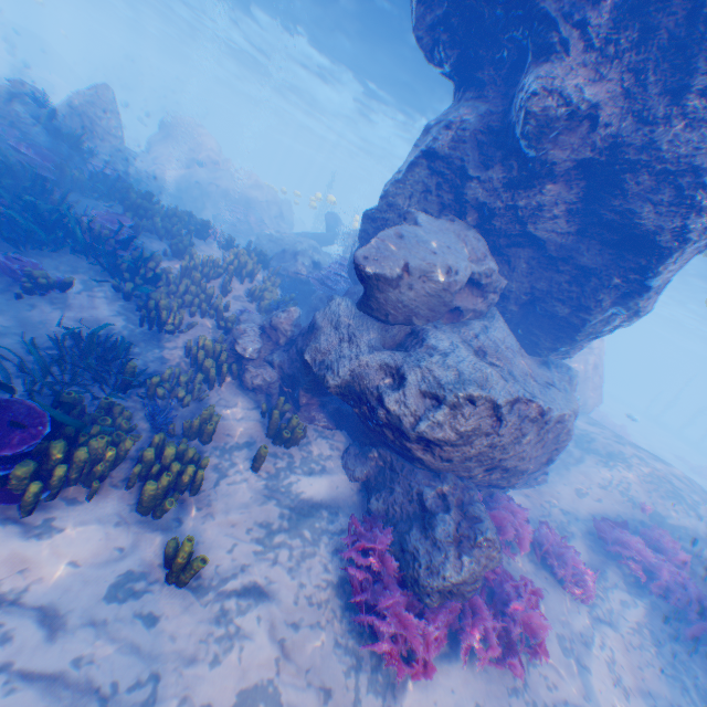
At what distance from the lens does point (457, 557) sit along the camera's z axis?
5.33 meters

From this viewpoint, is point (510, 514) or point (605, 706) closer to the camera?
point (605, 706)

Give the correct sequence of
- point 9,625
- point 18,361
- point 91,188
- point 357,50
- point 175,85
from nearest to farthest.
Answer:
point 9,625 → point 18,361 → point 91,188 → point 357,50 → point 175,85

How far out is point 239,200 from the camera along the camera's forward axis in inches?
868

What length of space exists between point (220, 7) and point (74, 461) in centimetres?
3171

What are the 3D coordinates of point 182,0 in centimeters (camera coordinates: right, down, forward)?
(-1260, -2605, 2609)

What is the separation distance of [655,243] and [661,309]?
170ft

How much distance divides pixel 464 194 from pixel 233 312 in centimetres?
646

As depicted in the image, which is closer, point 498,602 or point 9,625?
point 9,625

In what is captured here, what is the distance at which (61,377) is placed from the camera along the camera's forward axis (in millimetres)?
6156

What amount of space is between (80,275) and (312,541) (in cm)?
759

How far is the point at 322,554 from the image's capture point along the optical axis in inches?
216

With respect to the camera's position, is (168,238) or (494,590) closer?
(494,590)

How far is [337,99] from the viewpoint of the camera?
98.8ft

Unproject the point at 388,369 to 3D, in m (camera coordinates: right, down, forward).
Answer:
(0.61, 0.28, 6.17)

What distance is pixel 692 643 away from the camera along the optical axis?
779 cm

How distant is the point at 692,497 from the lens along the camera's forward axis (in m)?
11.7

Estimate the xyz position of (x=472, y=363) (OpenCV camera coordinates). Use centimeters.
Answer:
(205, 18, 610)

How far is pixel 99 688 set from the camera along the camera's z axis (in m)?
3.17

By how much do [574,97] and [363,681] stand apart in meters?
9.08

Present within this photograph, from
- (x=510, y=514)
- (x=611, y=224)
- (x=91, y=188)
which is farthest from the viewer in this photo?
(x=91, y=188)

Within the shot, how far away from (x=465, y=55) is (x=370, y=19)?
1315cm

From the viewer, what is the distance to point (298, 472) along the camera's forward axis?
6.69 meters
